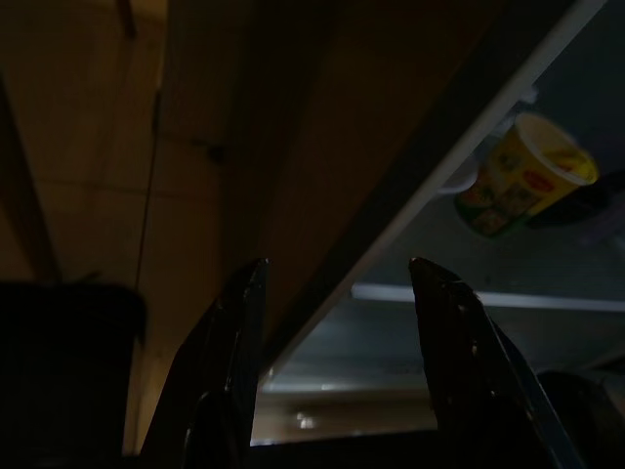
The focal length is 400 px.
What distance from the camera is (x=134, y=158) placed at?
842 millimetres

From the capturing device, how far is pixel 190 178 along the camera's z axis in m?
0.858

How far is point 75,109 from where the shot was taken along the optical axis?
86.3 centimetres

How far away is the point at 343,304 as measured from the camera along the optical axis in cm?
33.7

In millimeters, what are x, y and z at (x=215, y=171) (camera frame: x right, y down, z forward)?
(-224, -134, 876)

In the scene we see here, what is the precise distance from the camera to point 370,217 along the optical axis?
220 mm

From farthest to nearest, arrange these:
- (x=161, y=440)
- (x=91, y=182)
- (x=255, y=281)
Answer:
1. (x=91, y=182)
2. (x=255, y=281)
3. (x=161, y=440)

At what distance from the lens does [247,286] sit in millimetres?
89

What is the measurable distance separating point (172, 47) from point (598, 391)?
2.697 ft

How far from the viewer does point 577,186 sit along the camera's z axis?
13.74 inches

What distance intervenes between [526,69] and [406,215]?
8.9 centimetres

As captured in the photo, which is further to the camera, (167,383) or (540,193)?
(540,193)

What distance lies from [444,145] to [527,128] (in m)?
0.255

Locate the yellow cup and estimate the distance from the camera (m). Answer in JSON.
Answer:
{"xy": [518, 176], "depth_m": 0.362}

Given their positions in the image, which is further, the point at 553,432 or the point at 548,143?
the point at 548,143

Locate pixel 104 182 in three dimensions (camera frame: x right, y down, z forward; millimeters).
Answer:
(-428, -101, 794)

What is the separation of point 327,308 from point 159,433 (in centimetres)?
24.3

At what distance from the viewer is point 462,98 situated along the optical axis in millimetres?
166
